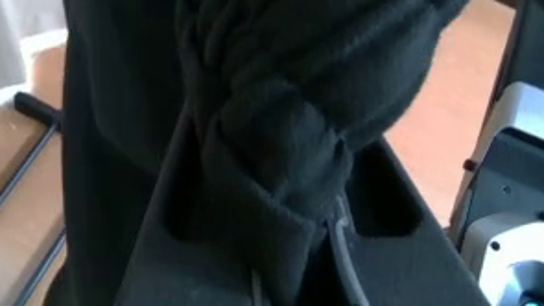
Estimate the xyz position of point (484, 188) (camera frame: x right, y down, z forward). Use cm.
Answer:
(17.6, 2.9, 52.5)

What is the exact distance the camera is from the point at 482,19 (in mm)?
1775

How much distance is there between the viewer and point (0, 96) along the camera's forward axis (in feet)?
4.276

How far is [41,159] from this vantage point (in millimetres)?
1303

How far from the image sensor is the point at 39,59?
4.556ft

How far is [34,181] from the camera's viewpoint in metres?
1.279

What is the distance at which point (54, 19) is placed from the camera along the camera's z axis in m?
1.320

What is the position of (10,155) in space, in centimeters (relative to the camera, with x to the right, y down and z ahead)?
(-58.5, 0.7, 129.6)

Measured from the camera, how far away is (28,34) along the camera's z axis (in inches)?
50.36

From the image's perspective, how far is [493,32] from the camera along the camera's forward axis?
1.759 metres

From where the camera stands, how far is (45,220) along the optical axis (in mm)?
1246
